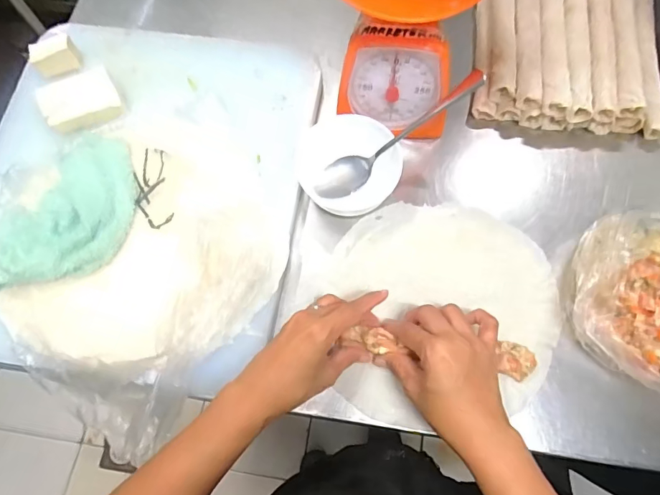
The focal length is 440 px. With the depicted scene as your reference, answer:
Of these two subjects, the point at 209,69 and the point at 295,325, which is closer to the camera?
the point at 295,325

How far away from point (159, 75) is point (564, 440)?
56.1 cm

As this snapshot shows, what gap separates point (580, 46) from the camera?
18.80 inches

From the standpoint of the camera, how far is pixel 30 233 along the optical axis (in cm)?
41.0

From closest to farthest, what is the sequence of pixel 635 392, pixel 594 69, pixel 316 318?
pixel 316 318 → pixel 635 392 → pixel 594 69

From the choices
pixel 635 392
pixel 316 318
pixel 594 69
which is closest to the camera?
pixel 316 318

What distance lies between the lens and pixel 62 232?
41.6cm

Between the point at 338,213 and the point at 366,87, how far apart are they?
13.5 centimetres

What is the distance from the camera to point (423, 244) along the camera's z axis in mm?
458

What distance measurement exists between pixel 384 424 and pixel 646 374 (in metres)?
0.233

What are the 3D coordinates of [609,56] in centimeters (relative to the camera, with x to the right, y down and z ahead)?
(31.0, -21.2, 47.4)

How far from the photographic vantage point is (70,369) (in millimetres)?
388

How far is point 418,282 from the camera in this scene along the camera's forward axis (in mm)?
450

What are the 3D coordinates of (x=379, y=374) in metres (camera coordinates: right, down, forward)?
(0.048, 0.122, 0.421)

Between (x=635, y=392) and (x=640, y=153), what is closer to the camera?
(x=635, y=392)

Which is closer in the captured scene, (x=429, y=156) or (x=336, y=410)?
(x=336, y=410)

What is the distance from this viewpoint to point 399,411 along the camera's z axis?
41.0 cm

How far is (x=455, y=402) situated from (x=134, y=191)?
0.353 metres

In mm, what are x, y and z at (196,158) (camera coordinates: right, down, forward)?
(-135, -90, 451)

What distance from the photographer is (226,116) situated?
18.97 inches

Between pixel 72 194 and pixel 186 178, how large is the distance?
0.102m

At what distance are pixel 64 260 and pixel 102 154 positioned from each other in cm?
11.7

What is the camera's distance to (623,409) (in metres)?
0.400
